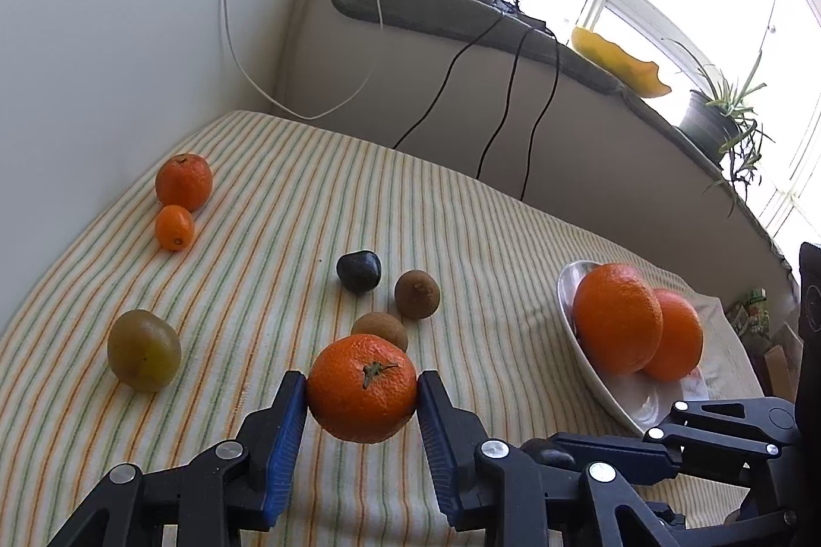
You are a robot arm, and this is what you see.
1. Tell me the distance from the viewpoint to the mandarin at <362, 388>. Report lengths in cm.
10.4
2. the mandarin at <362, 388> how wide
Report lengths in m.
0.034
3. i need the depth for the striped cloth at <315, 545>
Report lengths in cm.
10.8
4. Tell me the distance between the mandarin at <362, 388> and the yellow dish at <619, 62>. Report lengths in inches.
23.4
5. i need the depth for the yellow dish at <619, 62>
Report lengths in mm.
369
